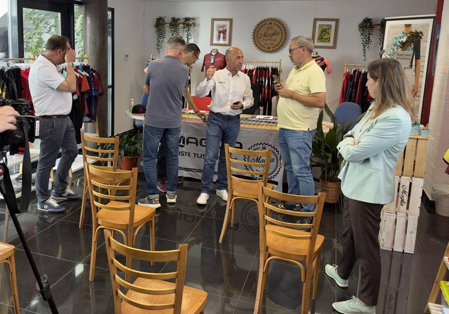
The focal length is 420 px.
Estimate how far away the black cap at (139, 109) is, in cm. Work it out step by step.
Opposite edges: (132, 108), (146, 108)
Actual span ≈ 17.1 cm
Span in pixels = 146 − 132 = 14 px
Distance from the camera = focal length × actual span / span in pixels = 420 × 17.1 / 14 = 513.0 cm
